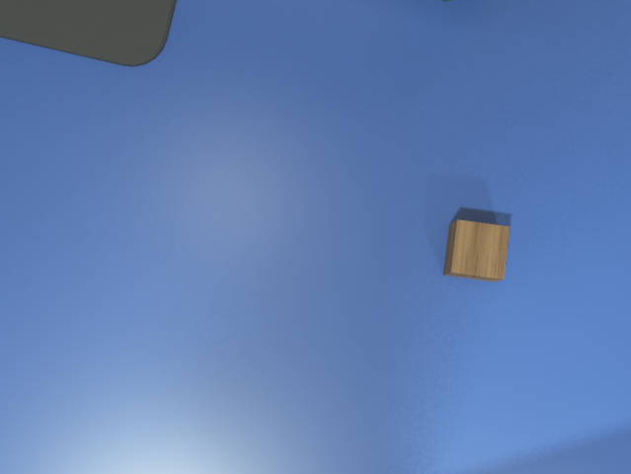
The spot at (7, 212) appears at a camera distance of 34.2 inches.
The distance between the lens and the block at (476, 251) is 33.3 inches.
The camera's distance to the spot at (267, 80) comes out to 34.9 inches.
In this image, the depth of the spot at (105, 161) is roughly 34.5 inches.
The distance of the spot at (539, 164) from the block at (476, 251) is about 3.6 inches.
